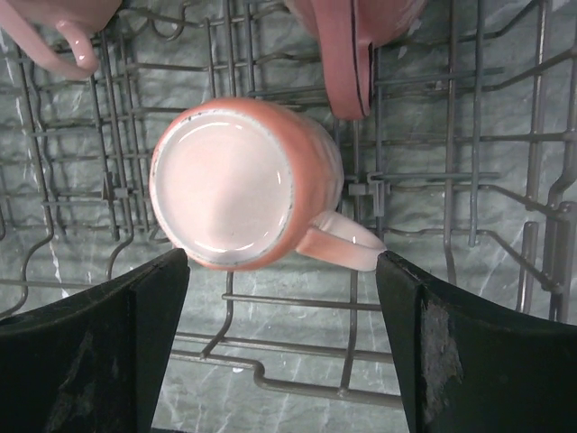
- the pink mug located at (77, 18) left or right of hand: left
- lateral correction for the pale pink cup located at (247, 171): 18 mm left
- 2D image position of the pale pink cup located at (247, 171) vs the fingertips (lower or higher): higher
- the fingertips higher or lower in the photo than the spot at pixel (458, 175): lower
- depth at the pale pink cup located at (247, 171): 153 mm
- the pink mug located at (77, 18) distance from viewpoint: 233 mm
